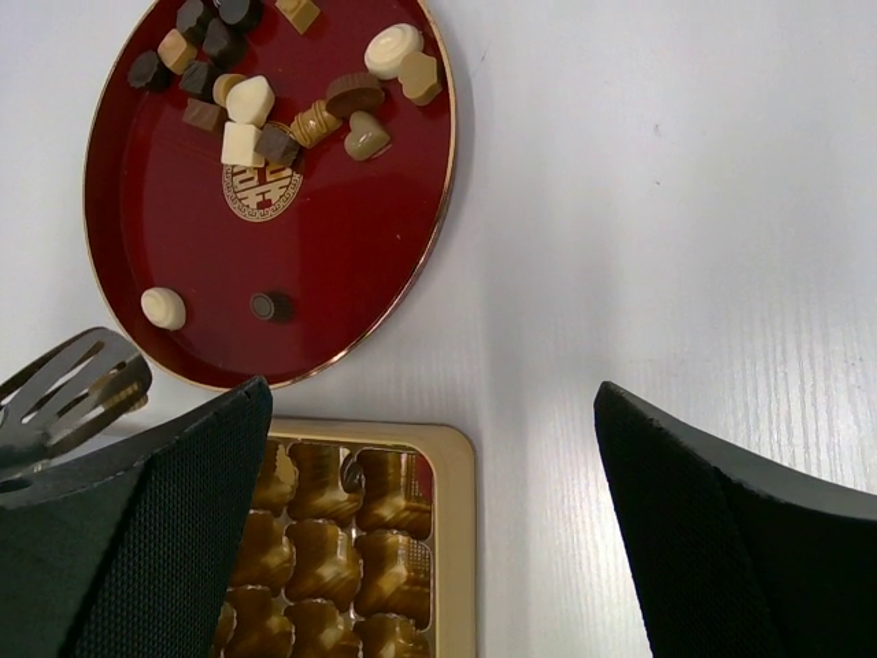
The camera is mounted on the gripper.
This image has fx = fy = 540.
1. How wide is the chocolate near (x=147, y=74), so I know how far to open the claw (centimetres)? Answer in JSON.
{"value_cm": 3.0}
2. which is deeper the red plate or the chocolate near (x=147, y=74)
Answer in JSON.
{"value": "chocolate"}
